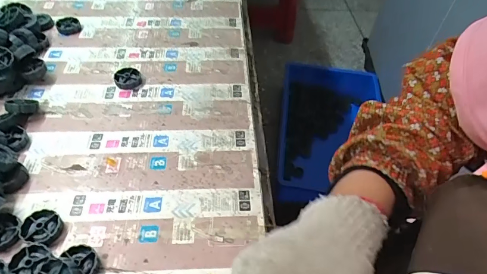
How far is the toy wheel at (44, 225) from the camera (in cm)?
36.8
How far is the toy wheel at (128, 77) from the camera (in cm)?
51.7
